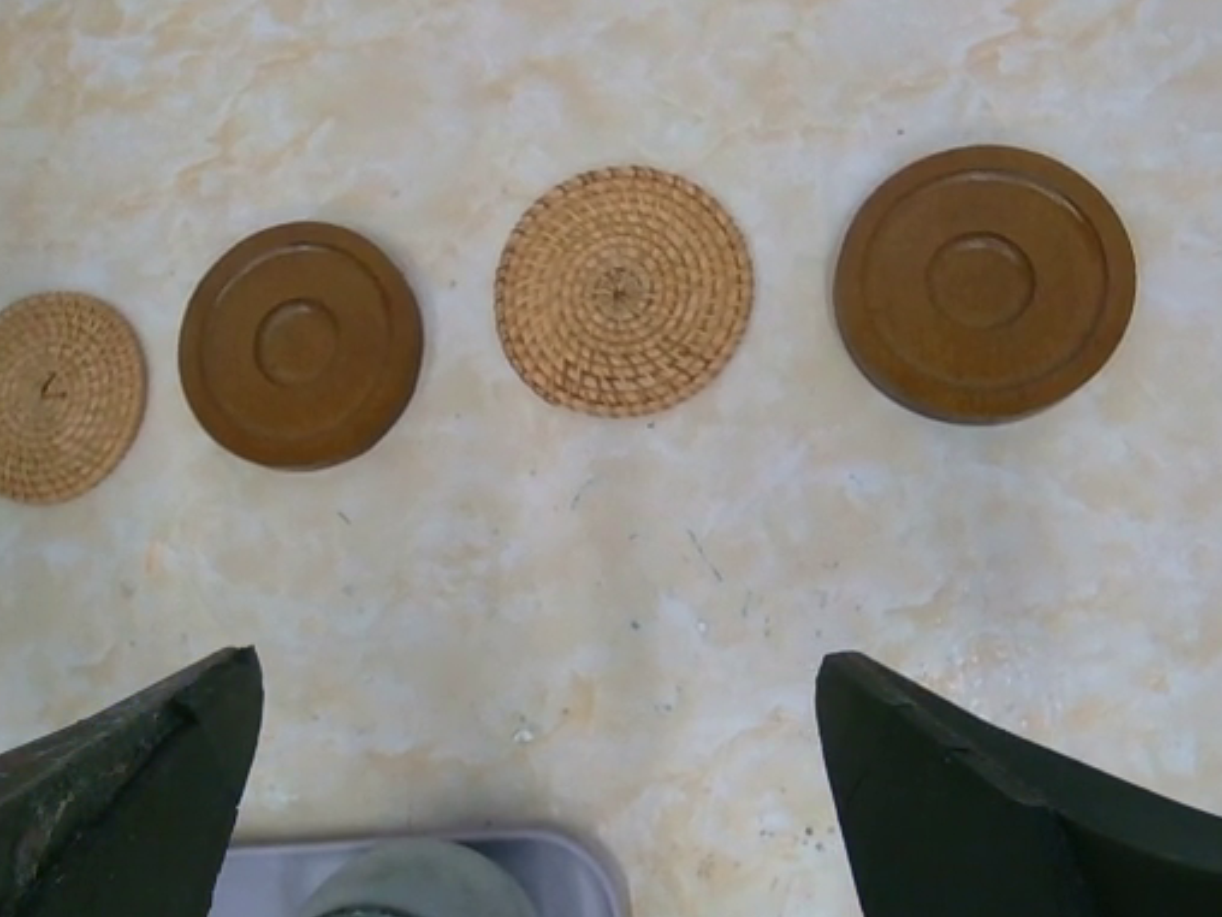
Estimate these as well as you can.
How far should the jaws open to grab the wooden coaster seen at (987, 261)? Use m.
It's about 0.109 m across.
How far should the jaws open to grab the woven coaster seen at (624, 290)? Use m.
It's about 0.105 m across.
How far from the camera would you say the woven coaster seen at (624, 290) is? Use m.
The depth is 0.387 m.
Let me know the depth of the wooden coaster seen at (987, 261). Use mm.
It's about 363 mm away.
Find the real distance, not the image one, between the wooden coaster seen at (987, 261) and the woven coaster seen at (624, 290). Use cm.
~14.2 cm
